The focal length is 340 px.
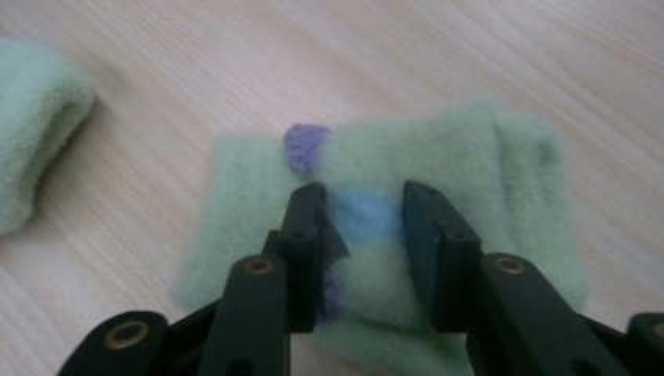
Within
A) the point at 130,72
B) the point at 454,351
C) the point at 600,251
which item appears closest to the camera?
the point at 454,351

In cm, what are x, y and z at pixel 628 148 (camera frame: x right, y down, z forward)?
(10.8, -1.4, 12.2)

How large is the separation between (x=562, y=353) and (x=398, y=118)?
0.10 metres

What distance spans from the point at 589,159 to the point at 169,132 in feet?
0.51

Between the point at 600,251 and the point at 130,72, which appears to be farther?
the point at 130,72

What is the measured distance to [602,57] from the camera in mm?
131

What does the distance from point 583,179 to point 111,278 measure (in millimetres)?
169

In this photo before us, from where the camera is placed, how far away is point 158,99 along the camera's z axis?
13.3 centimetres

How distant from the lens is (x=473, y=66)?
132 mm

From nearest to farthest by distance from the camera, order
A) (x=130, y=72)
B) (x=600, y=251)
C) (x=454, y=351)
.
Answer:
(x=454, y=351)
(x=600, y=251)
(x=130, y=72)

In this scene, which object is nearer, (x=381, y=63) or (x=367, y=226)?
(x=367, y=226)

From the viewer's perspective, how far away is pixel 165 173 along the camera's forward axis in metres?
0.13

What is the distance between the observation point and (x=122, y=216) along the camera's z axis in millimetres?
123

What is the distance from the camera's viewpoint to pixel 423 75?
13.2cm

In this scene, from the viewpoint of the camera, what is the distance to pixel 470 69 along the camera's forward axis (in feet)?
0.43

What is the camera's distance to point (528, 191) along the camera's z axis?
10.7cm

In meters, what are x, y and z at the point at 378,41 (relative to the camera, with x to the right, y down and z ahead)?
(0.019, -0.059, 0.136)

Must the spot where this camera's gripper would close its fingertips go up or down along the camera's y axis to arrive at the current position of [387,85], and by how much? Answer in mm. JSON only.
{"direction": "up", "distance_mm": 46}

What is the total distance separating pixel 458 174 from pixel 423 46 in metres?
0.07

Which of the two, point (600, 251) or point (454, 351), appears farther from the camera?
point (600, 251)

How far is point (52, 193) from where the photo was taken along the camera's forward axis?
0.13m

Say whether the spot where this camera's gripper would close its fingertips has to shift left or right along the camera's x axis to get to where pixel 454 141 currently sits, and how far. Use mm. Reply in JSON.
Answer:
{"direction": "right", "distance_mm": 26}

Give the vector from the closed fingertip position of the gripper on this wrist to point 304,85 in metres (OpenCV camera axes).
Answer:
(-0.019, -0.046, 0.020)

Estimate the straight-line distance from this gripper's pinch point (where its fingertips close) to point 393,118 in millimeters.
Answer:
39

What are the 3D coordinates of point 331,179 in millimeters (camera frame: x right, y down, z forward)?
(0, -2, 93)

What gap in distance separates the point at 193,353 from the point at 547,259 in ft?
0.31

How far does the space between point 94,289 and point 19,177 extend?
43mm
